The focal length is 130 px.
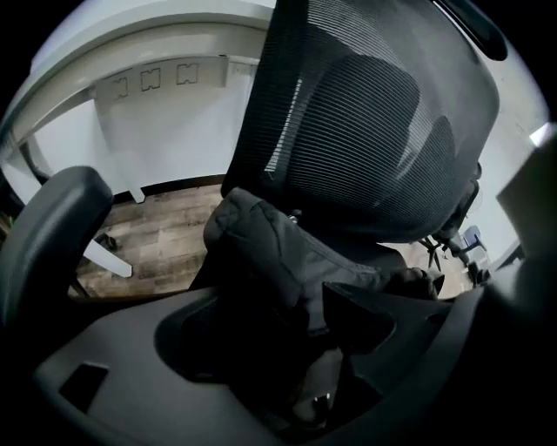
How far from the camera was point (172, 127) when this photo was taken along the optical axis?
49.1 cm

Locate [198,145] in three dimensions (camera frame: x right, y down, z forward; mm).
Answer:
(-452, -437, 618)

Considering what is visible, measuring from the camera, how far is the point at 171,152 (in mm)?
561

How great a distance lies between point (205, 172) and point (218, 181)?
10.0 cm

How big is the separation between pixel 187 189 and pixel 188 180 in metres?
0.059

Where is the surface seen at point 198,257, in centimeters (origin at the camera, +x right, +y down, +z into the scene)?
(-35.5, 15.9, 52.3)

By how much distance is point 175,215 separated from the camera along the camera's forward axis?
2.026 ft

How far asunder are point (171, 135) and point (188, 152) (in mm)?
133

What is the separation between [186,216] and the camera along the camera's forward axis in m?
0.632

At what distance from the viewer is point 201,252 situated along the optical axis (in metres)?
0.540

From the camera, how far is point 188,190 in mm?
739

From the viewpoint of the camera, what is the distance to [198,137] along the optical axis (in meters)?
0.590

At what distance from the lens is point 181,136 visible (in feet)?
1.780

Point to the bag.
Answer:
(278, 253)

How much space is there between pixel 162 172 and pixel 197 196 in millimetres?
273
